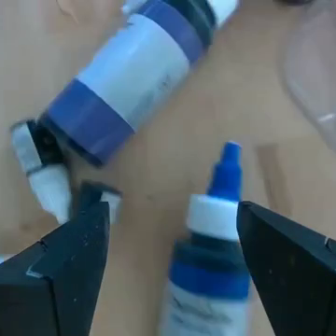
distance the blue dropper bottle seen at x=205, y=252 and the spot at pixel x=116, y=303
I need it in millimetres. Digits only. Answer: 52
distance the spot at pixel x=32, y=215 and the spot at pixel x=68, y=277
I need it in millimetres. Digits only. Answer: 89
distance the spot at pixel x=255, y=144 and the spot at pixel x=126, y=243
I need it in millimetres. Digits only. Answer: 79
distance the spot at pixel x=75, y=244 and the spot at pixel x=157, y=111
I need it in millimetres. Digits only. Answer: 91
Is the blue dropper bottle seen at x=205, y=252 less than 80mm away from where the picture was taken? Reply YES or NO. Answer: NO.
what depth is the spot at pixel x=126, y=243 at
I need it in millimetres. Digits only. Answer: 145
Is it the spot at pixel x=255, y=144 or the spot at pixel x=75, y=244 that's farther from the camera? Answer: spot at pixel x=255, y=144
